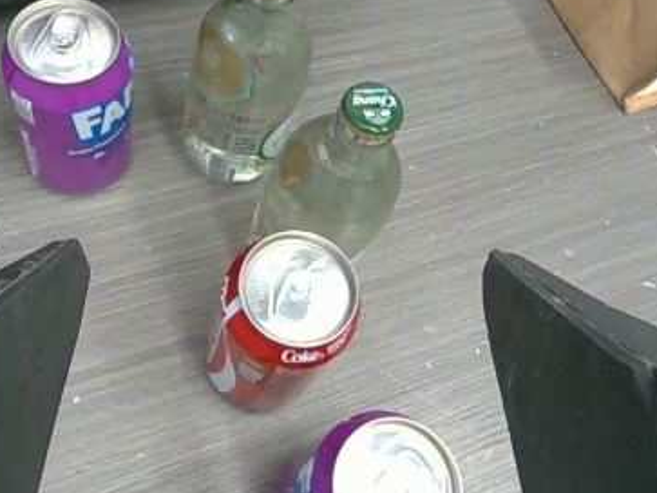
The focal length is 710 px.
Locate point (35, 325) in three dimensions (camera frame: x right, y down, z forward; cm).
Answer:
(-5.0, 1.3, 11.9)

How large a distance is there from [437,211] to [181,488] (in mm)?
236

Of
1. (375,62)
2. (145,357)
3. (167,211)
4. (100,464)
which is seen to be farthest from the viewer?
(375,62)

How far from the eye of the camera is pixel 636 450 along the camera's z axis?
8.9 cm

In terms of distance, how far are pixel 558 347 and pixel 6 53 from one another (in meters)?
0.315

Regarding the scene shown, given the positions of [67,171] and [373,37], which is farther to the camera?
[373,37]

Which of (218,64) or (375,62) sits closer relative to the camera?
(218,64)

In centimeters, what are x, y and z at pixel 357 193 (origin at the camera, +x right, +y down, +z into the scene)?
(1.3, -2.5, 32.7)

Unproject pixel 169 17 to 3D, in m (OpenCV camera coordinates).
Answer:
(-0.115, -0.165, 0.495)

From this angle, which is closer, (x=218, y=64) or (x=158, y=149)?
(x=218, y=64)

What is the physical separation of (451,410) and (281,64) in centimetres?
22.5

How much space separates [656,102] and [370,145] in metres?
0.368

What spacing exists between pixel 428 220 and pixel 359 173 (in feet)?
0.555

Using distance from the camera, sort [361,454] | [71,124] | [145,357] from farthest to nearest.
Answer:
[145,357] → [71,124] → [361,454]

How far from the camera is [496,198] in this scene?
50.0 cm

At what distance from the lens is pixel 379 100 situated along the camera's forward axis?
0.297m

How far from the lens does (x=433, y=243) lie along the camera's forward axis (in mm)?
474

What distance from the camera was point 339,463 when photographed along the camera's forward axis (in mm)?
292

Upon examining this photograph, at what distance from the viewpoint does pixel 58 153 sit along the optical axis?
37.3cm

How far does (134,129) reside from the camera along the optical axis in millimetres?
454

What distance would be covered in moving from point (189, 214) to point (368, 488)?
0.703 feet

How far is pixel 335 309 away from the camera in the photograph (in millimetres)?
317

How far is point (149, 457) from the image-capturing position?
38.2cm
